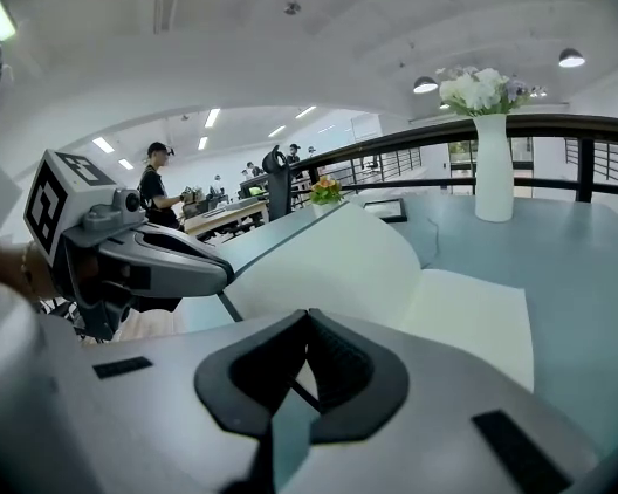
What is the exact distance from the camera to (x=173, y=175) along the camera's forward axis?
3.95 meters

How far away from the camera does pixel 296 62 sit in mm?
2028

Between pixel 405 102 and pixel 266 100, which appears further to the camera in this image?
pixel 405 102

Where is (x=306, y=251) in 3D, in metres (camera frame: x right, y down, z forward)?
(-0.003, 0.004, 0.168)

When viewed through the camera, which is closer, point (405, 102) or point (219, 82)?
point (219, 82)

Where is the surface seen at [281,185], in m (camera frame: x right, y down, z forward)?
(-0.188, -0.412, 1.134)

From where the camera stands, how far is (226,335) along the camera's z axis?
7.2cm

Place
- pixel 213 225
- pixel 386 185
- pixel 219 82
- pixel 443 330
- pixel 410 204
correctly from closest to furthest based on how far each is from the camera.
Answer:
pixel 443 330, pixel 410 204, pixel 386 185, pixel 213 225, pixel 219 82

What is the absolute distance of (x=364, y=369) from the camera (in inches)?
2.49

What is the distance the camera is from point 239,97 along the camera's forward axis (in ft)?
6.36

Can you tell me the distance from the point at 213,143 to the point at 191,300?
17.421 ft

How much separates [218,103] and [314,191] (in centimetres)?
255.7

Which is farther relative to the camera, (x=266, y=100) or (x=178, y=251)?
(x=266, y=100)

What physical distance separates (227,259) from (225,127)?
509.0 cm

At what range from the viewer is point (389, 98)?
138.21 inches

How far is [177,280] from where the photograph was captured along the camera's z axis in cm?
11.4

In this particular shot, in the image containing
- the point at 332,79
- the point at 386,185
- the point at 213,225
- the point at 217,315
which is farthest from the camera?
the point at 332,79

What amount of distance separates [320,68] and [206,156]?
380.0 cm

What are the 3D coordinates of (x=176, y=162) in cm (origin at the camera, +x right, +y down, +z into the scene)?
(-374.5, -225.4, 390.1)

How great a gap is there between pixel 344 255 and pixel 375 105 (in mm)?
5092

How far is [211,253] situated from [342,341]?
0.434ft

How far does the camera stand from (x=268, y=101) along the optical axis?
2207 millimetres

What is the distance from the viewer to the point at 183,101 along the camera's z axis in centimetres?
152.8
